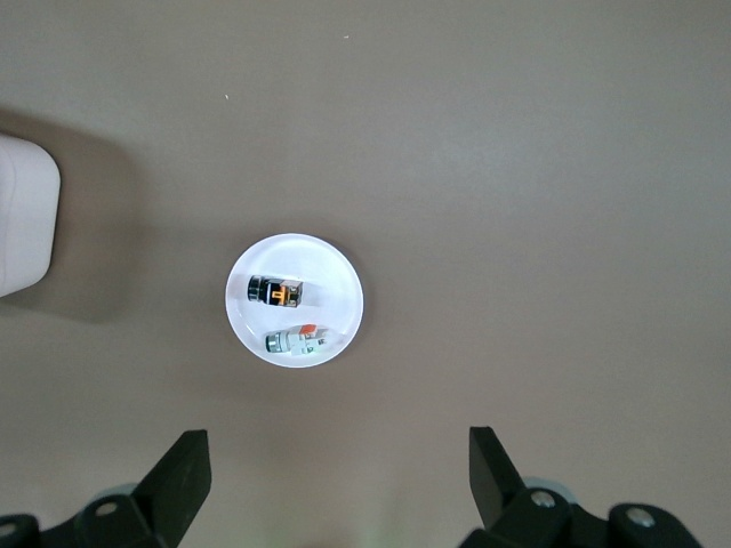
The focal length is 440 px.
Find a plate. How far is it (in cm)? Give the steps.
Position in the image: (300, 257)
Edge pixels: (226, 300), (362, 300)
Apparent size = 362 - 226 = 136 px
Real size: about 18.0 cm
Distance = focal length * real size / apparent size = 440 * 18.0 / 136 = 58.2 cm
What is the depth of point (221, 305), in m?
0.610
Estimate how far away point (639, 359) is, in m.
0.609
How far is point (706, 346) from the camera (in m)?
0.602
